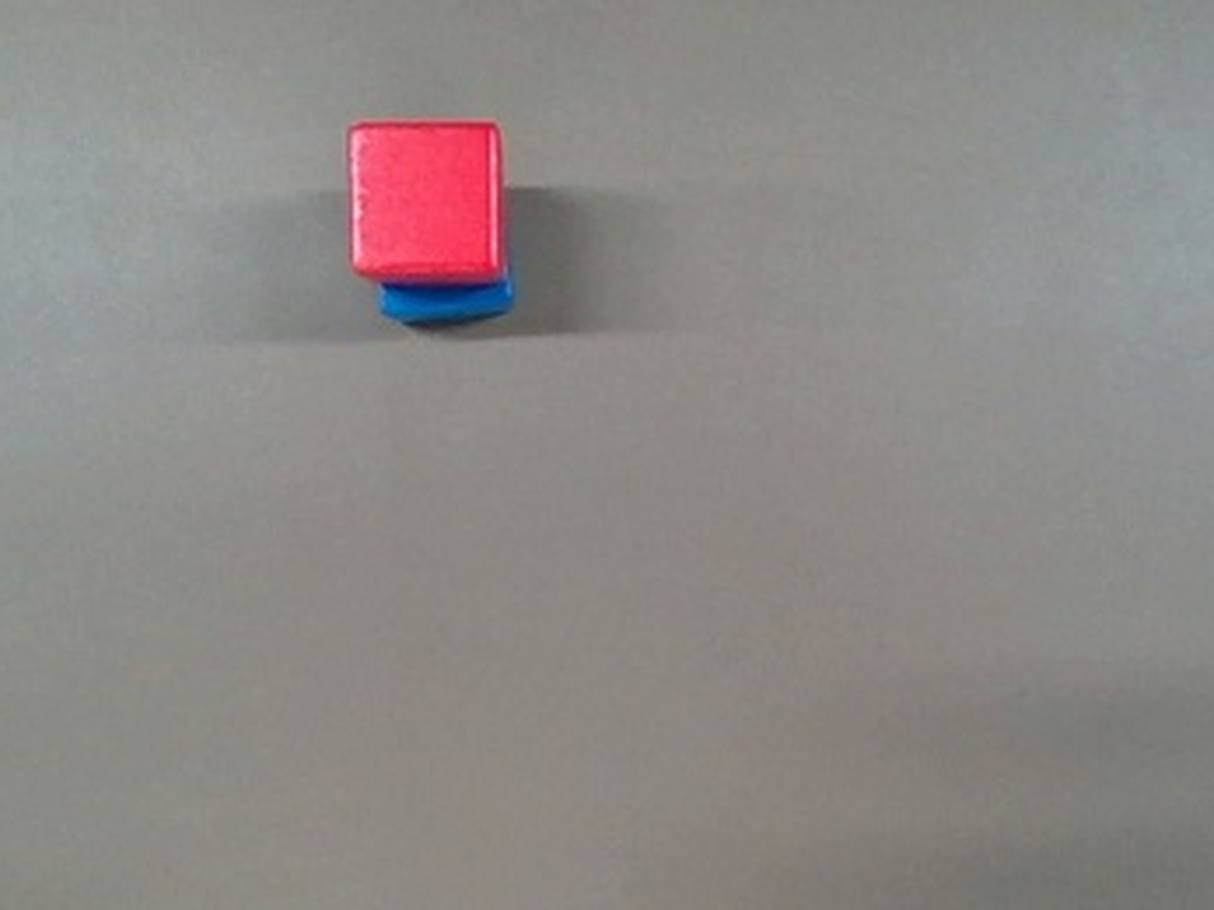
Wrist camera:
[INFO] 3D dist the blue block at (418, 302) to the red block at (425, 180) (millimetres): 69
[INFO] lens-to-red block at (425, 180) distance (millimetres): 440
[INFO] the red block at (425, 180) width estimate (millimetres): 49
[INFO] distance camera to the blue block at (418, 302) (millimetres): 503
